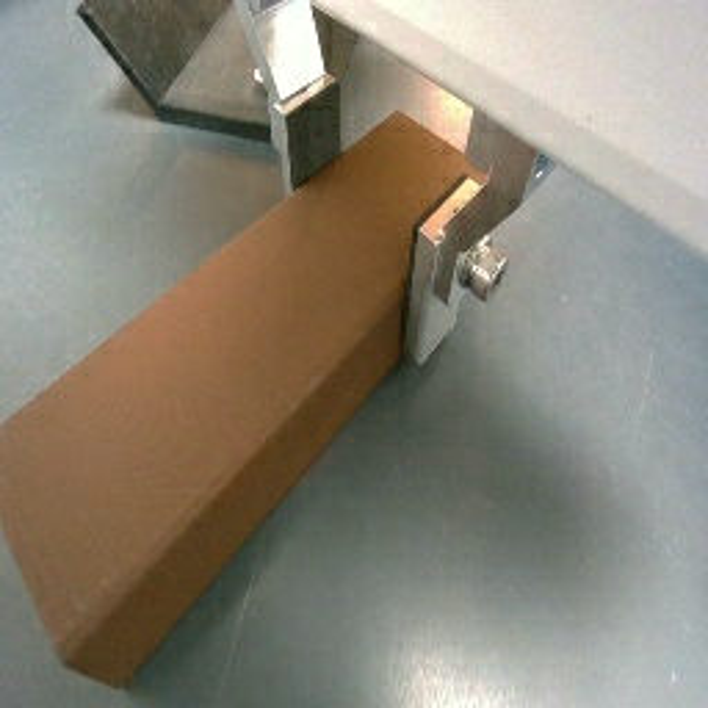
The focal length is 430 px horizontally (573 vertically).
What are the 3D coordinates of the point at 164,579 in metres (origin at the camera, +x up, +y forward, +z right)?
(-0.038, 0.097, -0.041)

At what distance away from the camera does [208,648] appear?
0.339ft

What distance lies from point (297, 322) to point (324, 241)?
0.086ft

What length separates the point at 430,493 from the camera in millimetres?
123

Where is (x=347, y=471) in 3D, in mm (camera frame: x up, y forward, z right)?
(-26, 125, 0)

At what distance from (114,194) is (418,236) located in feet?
0.451

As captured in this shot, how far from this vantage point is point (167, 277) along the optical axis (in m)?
0.159

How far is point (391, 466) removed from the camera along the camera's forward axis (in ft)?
0.414

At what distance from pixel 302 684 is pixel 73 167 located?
18.6 centimetres

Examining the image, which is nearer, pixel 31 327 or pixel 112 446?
pixel 112 446

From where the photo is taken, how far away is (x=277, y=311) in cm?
12.3

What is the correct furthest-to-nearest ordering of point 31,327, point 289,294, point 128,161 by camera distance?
point 128,161 > point 31,327 > point 289,294

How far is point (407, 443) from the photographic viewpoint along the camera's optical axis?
130 mm

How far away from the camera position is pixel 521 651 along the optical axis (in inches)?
4.10

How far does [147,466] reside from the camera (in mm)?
99

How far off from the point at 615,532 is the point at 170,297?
0.135 metres

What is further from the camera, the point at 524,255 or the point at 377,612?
the point at 524,255

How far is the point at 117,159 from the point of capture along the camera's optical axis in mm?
193

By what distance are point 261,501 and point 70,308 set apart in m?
0.093

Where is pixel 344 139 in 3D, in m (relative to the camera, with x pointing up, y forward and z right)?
(0.075, 0.202, -0.001)

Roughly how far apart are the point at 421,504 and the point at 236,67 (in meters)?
0.188

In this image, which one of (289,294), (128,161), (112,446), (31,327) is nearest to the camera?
(112,446)

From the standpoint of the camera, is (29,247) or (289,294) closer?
(289,294)
